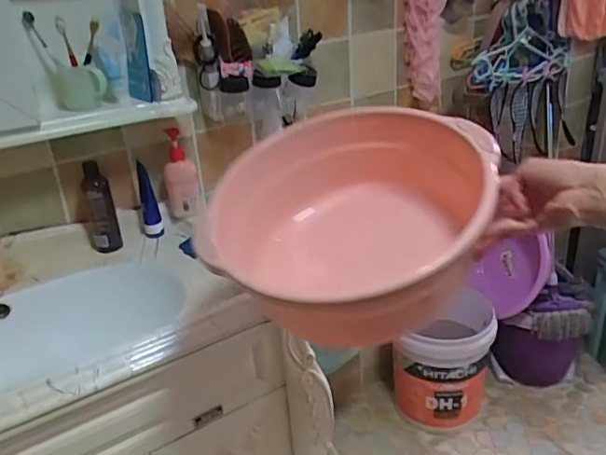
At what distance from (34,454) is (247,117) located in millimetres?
715

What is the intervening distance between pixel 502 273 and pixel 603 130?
727 mm

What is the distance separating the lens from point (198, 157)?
1316 millimetres

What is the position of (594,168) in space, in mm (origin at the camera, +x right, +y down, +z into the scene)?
(271, -55, 513)

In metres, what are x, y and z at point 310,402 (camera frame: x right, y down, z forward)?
(0.014, 0.314, 0.988)

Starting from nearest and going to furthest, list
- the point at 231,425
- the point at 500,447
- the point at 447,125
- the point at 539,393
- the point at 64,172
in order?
the point at 447,125, the point at 231,425, the point at 64,172, the point at 500,447, the point at 539,393

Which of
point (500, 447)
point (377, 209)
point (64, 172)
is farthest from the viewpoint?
point (500, 447)

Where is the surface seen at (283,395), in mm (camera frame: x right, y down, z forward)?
(-34, 296, 968)

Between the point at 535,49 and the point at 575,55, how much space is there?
0.18 metres

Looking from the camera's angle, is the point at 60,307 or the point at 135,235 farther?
the point at 135,235

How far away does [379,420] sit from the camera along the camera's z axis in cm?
172.6

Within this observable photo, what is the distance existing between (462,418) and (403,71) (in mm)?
1067

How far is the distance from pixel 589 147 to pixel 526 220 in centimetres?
169.1

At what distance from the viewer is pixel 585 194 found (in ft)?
1.69

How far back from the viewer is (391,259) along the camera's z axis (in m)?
0.78

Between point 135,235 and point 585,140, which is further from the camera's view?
point 585,140

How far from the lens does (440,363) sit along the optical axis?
1.56 meters

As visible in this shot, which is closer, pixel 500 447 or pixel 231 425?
pixel 231 425

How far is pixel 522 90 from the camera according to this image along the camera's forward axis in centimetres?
173.8

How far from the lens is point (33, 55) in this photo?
97.3 centimetres

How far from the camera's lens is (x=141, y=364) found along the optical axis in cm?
79.1

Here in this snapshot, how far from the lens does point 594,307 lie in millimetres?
1807

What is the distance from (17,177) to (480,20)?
145.9 centimetres
